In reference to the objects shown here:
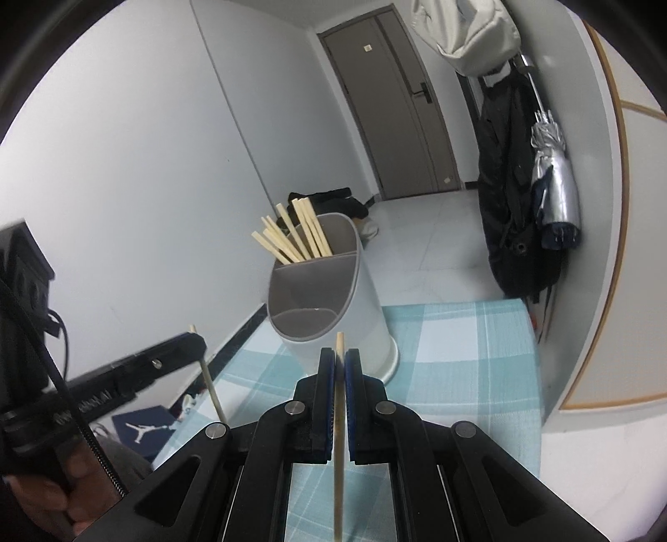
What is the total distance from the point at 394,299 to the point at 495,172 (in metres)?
0.816

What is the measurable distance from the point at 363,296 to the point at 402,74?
250.1cm

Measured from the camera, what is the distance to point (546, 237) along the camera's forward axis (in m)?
0.314

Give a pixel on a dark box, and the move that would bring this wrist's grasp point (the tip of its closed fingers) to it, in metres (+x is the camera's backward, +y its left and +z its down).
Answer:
[142, 432], offset (-0.468, 0.707, 0.470)

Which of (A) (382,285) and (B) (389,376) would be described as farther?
(A) (382,285)

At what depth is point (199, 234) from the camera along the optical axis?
1033mm

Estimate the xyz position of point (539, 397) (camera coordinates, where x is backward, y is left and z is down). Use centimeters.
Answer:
(-17.7, -19.1, 10.4)

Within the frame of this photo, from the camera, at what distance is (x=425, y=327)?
32.8 cm

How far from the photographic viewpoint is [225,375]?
1.233 feet

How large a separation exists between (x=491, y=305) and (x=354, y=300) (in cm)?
21.5

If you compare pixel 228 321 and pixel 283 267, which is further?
pixel 228 321

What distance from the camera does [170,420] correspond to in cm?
70.1

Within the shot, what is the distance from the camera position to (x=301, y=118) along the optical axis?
5.364 ft

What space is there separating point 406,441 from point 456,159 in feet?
8.354

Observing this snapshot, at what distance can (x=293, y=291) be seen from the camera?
0.284 meters

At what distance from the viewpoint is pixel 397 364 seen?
293mm

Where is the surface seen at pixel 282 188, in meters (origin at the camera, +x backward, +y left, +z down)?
(-1.498, 0.367, -0.634)

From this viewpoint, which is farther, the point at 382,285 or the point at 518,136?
the point at 382,285
